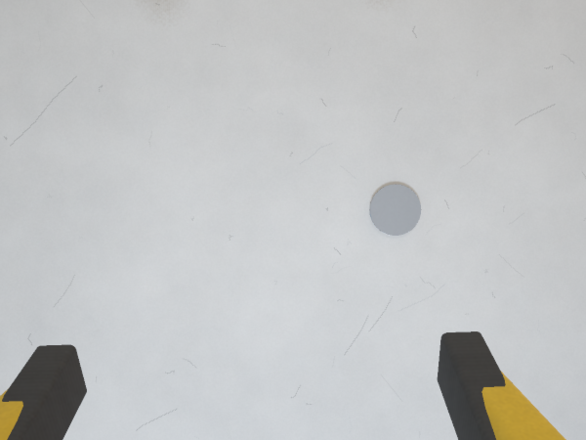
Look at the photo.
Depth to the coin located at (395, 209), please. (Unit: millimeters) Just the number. 260
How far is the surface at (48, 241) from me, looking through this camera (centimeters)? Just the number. 25.7
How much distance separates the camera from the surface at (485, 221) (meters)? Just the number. 0.264
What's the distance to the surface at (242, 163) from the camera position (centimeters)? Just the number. 25.9
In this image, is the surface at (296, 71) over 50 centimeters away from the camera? Nope
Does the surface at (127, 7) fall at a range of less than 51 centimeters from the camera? Yep
